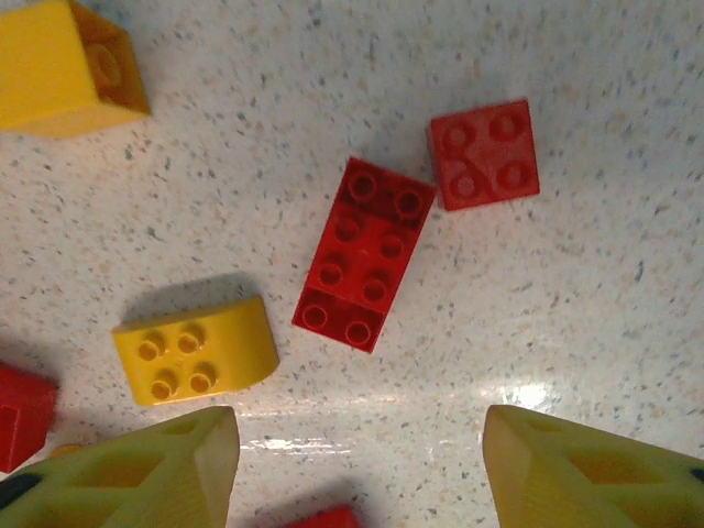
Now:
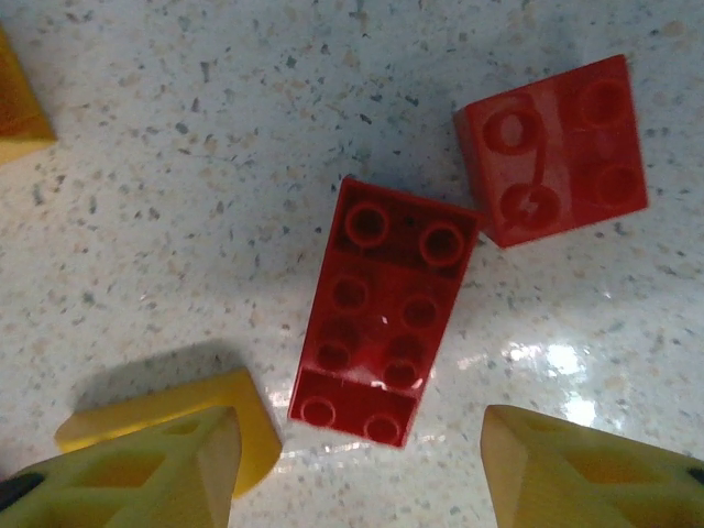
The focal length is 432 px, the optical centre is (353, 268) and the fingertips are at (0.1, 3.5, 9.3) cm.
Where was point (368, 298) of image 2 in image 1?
[358, 236]
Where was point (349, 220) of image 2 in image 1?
[351, 182]
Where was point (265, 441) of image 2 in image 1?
[269, 351]
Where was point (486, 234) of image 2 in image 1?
[440, 207]
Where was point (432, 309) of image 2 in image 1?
[400, 248]
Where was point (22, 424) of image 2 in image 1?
[78, 329]
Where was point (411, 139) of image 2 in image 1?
[396, 140]
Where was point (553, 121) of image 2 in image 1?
[484, 134]
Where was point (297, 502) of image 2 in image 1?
[285, 410]
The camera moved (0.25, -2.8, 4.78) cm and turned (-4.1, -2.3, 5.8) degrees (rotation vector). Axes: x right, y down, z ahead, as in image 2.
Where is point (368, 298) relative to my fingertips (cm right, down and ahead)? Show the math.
Match in image 1: (358, 236)
Lens distortion: small
Without the rotation = (358, 236) rotated by (4.1, 2.3, -5.8) degrees = (371, 203)
Shift in y = 203 − 298 = -95 px
Pixels from centre = 203 − 268 = -65 px
Depth = (focal length × move down − pixels from centre × move ahead) ÷ shift = (432 × (-2.8) − (-65) × 4.78) ÷ (-95) = (-1209.6 − (-310.7)) ÷ (-95) = -898.9 ÷ (-95) = 9.5 cm
Right of the camera = (x − centre x) × depth ÷ focal length = (368 − 353) × 9.5 ÷ 432 = 0.3 cm
Down from the camera = (y − centre y) × depth ÷ focal length = (298 − 268) × 9.5 ÷ 432 = 0.7 cm
Offset = (right, down, depth) − fingertips = (0.3, 0.7, 9.5) − (0.1, 3.5, 9.3) = (0.2, -2.8, 0.2) cm
Is that point where the fingertips would close? no
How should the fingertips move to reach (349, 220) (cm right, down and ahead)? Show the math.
Match in image 1: (351, 182)
Lens distortion: small
Without the rotation = (351, 182) rotated by (4.1, 2.3, -5.8) degrees = (358, 149)
Shift in y = 149 − 220 = -71 px
Pixels from centre = 149 − 268 = -119 px
Depth = (focal length × move down − pixels from centre × move ahead) ÷ shift = (432 × (-2.8) − (-119) × 4.78) ÷ (-71) = (-1209.6 − (-568.82)) ÷ (-71) = -640.78 ÷ (-71) = 9.0 cm
Right of the camera = (x − centre x) × depth ÷ focal length = (349 − 353) × 9.0 ÷ 432 = -0.1 cm
Down from the camera = (y − centre y) × depth ÷ focal length = (220 − 268) × 9.0 ÷ 432 = -1.0 cm
Offset = (right, down, depth) − fingertips = (-0.1, -1.0, 9.0) − (0.1, 3.5, 9.3) = (-0.2, -4.5, -0.3) cm
Is that point where the fingertips would close? no
